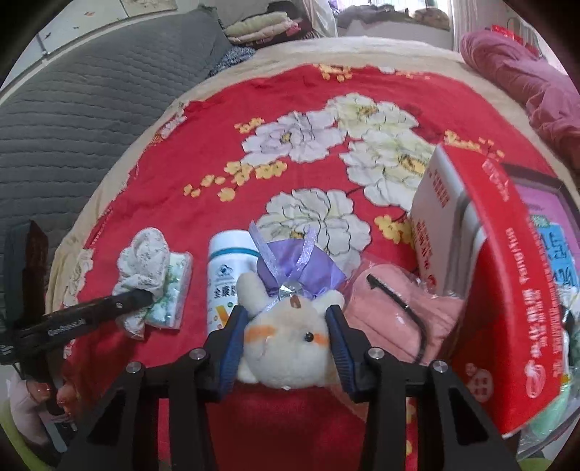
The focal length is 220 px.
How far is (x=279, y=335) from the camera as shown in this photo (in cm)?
9.7

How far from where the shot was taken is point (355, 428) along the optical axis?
10.8 cm

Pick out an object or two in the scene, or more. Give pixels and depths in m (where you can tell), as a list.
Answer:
- purple organza pouch (300, 268): 0.130 m
- cream plush bunny (286, 351): 0.093 m
- red gift box (508, 290)
- clear bag (392, 308)
- small tissue pack (170, 290): 0.187 m
- grey quilted headboard (90, 120)

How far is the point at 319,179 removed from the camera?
0.23m

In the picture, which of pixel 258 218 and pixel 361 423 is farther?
pixel 258 218

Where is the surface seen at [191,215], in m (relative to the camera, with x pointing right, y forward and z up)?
(-0.120, 0.255, 0.046)

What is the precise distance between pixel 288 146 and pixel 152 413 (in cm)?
32.1

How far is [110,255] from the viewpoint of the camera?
0.870ft

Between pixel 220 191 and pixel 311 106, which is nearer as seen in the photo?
pixel 220 191

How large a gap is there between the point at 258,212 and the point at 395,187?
0.477ft

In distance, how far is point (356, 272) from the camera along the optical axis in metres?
0.16

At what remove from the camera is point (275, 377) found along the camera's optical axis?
91mm

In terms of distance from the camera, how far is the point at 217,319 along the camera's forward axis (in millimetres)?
140

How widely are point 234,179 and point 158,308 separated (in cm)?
18.2

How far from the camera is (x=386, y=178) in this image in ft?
0.69

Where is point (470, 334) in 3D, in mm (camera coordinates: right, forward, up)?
(91, 77, -40)

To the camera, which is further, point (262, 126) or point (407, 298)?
point (262, 126)

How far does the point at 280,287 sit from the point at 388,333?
0.07 m
